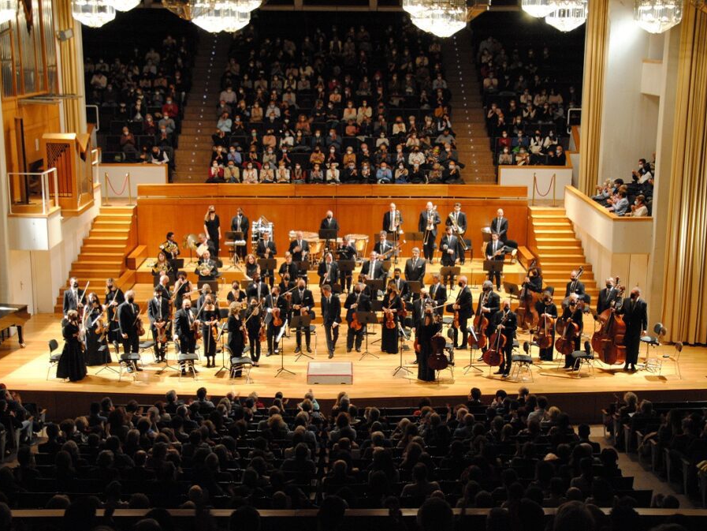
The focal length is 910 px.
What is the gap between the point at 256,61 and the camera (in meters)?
23.8

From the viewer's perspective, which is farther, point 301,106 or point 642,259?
point 301,106

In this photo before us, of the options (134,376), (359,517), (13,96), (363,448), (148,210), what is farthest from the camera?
(148,210)

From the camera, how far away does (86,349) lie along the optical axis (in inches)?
563

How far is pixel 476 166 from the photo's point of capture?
22140mm

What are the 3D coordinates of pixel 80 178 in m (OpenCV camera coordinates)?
(-5.44, -1.72, 18.04)

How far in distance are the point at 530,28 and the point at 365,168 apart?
350 inches

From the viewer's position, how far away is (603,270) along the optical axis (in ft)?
58.2

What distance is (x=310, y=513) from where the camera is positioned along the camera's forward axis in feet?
18.4

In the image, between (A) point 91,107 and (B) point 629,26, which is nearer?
(B) point 629,26

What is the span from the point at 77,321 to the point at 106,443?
4.89 meters

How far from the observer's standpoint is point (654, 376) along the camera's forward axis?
14015 mm

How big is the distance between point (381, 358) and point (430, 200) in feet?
19.7

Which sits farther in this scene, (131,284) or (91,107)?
(91,107)

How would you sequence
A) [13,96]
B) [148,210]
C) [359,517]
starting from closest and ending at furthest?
[359,517], [13,96], [148,210]

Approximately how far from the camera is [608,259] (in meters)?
17.4

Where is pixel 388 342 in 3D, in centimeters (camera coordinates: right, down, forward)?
(59, 130, 1524)

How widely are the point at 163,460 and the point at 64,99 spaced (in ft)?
39.7

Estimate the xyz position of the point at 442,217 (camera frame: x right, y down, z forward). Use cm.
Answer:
(197, -106, 2007)

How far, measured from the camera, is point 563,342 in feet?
45.2

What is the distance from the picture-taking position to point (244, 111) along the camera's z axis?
22.1 metres

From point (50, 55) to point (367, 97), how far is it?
7.69 meters

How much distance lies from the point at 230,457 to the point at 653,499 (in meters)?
4.00
